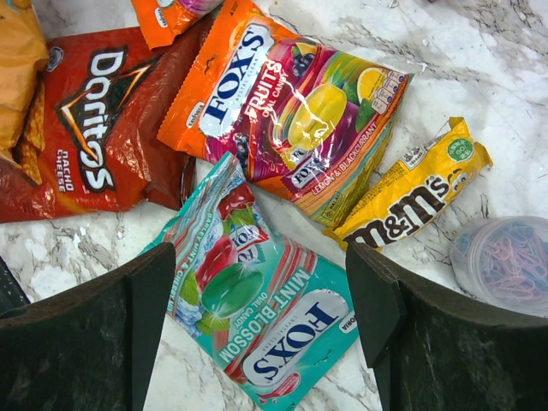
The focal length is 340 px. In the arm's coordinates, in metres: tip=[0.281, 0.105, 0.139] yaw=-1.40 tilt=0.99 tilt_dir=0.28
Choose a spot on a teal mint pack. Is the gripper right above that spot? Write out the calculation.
Teal mint pack: at (263, 303)
Going straight down, the gripper lands at: (284, 245)
Offset right in the picture ≈ -0.016 m
Offset up in the picture ≈ -0.040 m
Picture right, in the arm's axes = (cos(yaw), sin(yaw)) = (cos(-1.40), sin(-1.40)) = (0.170, -0.985)
Picture up, in the arm's axes = (-sin(yaw), cos(yaw)) = (0.985, 0.170)
Move = offset right × picture right + offset up × picture up = -0.016 × (0.170, -0.985) + (-0.040) × (0.985, 0.170) = (-0.042, 0.009) m
New position = tip + move = (0.281, 0.105) + (-0.042, 0.009) = (0.239, 0.114) m
Length of the move = √((-0.042)² + 0.009²) = 0.043 m
Lined up (within 0.02 m)? 0.043 ≥ 0.02, so no
